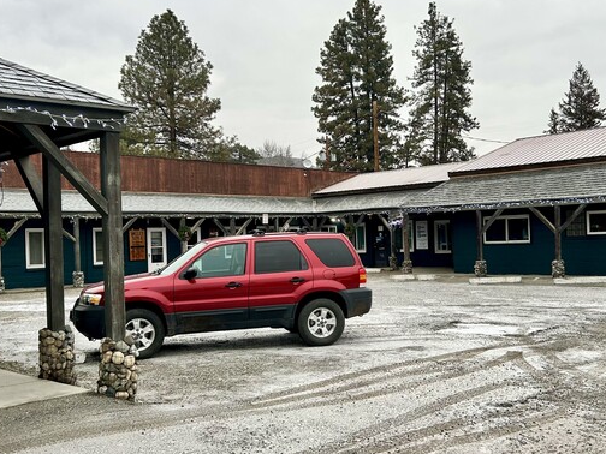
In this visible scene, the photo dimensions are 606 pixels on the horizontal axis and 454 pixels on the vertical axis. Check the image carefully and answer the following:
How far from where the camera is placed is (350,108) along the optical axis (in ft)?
182

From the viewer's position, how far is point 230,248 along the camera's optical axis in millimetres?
10475

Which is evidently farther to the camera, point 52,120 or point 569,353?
point 569,353

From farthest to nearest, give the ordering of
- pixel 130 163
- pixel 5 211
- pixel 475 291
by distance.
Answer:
pixel 130 163
pixel 5 211
pixel 475 291

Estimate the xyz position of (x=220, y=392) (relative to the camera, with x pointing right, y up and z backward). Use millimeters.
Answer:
(-894, -1804, -7508)

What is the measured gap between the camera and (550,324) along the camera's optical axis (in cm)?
1201

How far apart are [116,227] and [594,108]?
213ft

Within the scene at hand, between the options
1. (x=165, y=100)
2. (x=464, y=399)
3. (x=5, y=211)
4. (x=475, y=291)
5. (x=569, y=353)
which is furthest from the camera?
(x=165, y=100)

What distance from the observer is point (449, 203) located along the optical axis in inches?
1044

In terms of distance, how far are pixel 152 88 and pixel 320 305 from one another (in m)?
41.2

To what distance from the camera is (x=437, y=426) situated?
231 inches

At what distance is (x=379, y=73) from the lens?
182 ft

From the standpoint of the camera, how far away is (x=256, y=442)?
5595mm

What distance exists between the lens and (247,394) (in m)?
7.36

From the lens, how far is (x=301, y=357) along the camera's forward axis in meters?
9.56

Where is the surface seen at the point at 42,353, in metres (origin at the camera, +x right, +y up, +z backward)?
(-3.09, -1.51, -8.31)

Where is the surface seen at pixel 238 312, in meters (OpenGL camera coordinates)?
(-0.94, -1.27, -10.16)

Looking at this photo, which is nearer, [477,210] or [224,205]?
[477,210]

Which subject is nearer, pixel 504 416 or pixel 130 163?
pixel 504 416

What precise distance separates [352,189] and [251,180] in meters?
5.39

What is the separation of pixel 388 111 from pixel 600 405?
1994 inches

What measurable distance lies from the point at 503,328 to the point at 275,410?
631 centimetres

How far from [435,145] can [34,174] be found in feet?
160
